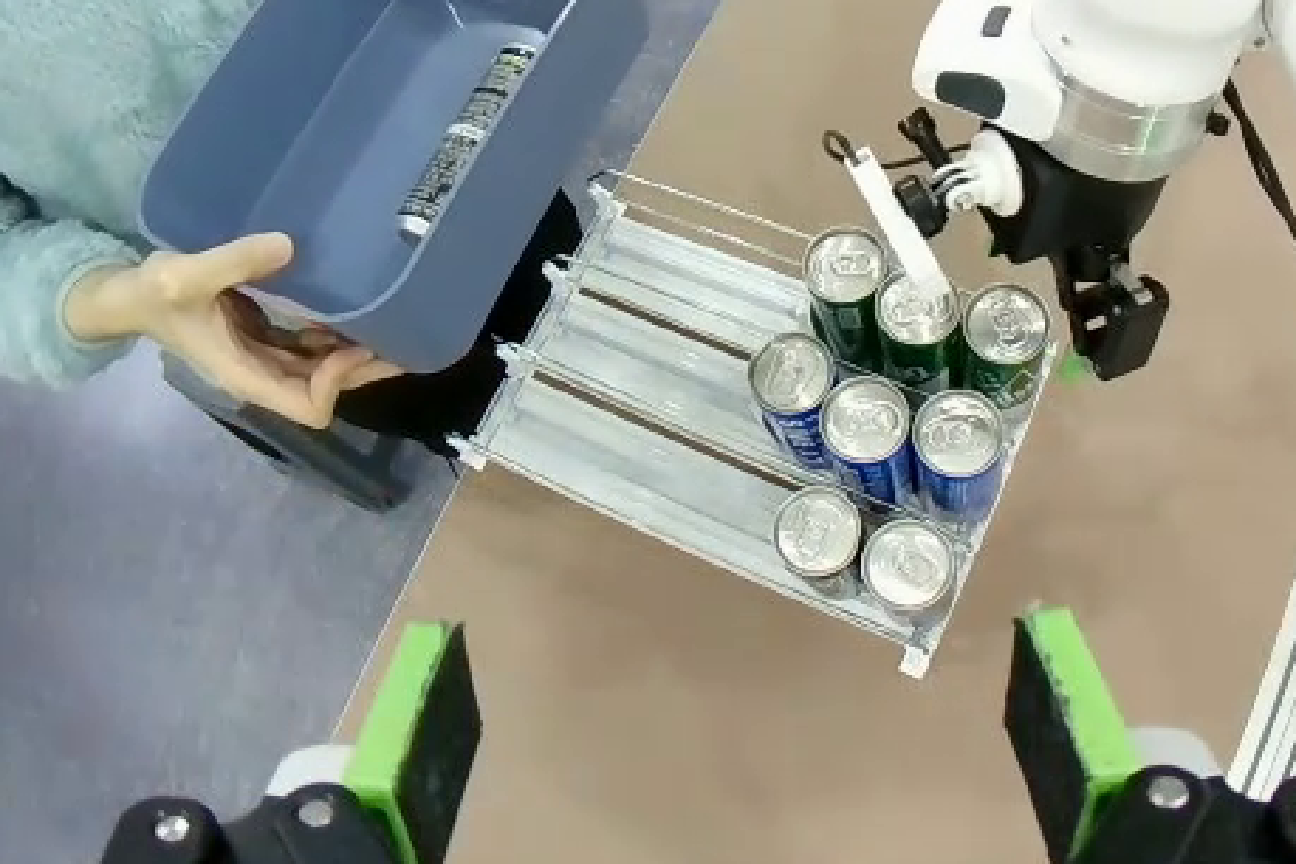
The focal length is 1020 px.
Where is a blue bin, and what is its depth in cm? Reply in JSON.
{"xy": [323, 114], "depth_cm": 59.9}
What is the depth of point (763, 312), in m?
0.76
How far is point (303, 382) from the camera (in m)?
0.51
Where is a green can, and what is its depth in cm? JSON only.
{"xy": [919, 326], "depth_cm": 58.4}
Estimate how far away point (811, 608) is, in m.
0.67
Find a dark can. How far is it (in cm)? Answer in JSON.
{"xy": [868, 410], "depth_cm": 57.1}
